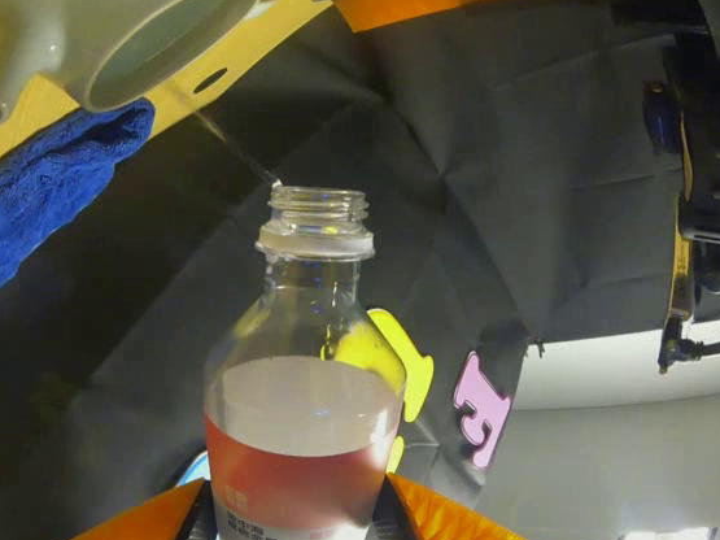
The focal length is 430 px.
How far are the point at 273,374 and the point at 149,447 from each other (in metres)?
0.445

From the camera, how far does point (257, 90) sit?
602 mm

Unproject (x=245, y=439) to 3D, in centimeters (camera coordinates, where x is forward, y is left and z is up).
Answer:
(9.3, 2.7, -4.8)

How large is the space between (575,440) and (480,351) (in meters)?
1.940

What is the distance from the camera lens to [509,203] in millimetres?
1085

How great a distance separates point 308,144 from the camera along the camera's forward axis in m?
0.696

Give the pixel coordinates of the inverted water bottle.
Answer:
[300, 431]

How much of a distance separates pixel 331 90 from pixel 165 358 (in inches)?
22.80

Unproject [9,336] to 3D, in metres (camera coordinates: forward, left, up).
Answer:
(0.325, 0.373, -0.076)

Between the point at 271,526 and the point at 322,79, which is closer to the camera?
the point at 271,526

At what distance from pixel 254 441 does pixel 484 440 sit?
1.245m

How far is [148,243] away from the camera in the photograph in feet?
1.621

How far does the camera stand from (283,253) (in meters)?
0.101

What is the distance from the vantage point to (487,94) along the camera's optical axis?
82.9 cm

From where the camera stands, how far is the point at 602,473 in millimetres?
2040

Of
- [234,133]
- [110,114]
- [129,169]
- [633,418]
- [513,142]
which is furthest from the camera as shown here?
[633,418]

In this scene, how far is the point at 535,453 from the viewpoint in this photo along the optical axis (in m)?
2.404

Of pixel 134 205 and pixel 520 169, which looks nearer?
pixel 134 205
